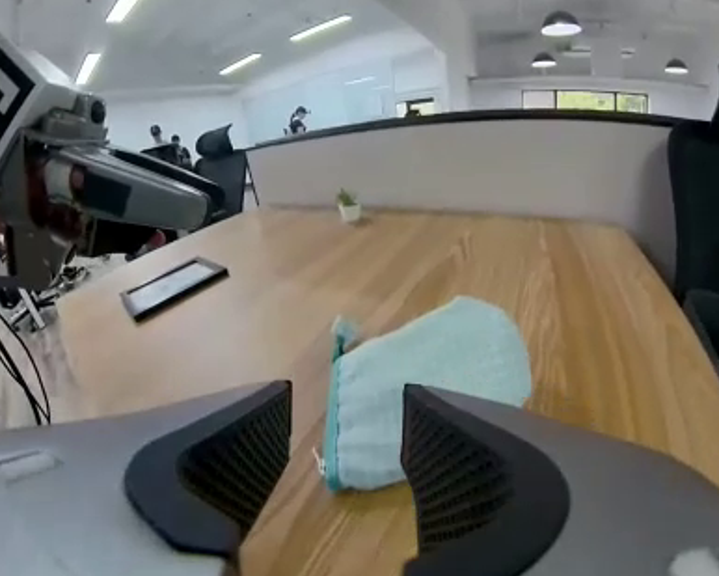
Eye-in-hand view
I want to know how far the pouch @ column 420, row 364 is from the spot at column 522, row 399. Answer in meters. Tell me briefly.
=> Looks like 0.09 m.
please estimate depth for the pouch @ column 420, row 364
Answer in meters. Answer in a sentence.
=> Its depth is about 0.24 m.
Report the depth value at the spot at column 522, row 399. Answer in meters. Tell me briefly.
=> Estimated at 0.21 m.
